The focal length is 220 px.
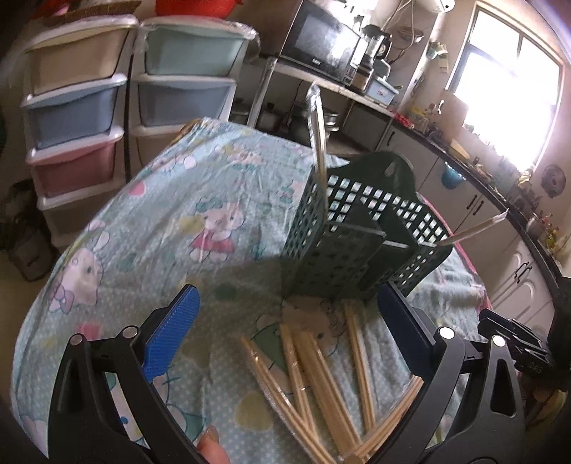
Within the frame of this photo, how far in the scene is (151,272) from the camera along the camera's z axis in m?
0.189

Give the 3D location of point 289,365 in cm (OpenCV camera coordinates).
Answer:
(0.5, 12.0, 16.5)

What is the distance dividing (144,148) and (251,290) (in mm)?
590

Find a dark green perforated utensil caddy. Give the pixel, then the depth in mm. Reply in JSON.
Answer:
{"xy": [360, 246], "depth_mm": 183}

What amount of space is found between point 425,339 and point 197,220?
10.28 inches

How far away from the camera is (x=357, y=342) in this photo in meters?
0.199

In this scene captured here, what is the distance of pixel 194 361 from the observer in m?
0.144

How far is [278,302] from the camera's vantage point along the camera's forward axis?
0.214 metres

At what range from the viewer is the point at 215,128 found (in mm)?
483

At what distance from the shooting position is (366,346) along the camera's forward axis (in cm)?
20.2

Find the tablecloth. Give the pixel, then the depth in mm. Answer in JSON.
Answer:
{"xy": [150, 221], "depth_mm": 233}

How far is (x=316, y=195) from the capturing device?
182 millimetres

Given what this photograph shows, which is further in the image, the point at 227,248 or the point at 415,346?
the point at 227,248

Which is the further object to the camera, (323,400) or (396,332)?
(323,400)

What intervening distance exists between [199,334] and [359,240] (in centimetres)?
15.9

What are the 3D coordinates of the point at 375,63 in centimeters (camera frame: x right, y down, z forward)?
(60.0, -109.0, 106.7)

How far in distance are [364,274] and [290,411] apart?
0.151 metres

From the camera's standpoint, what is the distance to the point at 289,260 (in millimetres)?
230

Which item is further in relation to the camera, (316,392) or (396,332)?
(316,392)
